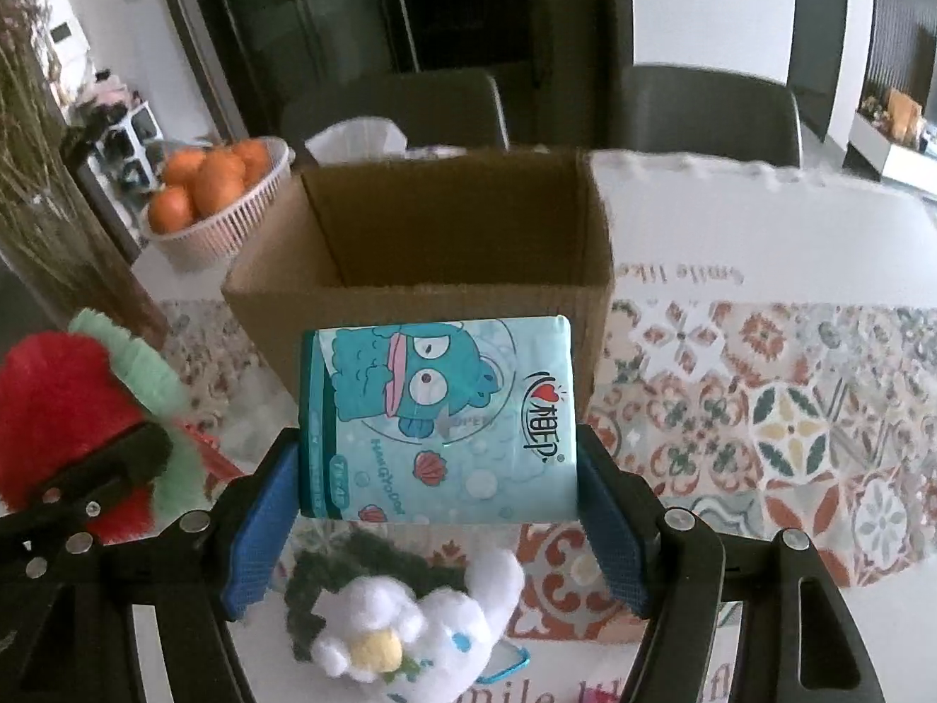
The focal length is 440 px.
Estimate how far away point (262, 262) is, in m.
0.294
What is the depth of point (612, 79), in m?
1.250
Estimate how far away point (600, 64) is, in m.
1.316
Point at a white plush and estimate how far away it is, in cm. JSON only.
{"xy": [421, 631], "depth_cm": 17.7}
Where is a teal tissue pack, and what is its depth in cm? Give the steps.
Pixel: (439, 415)
Endpoints: (431, 323), (443, 523)
Size in the image = √((443 - 431)² + (523 - 323)²) = 200 px
Real size ≈ 4.9 cm
Distance = focal length × real size / size in the image = 440 × 4.9 / 200 = 10.8 cm
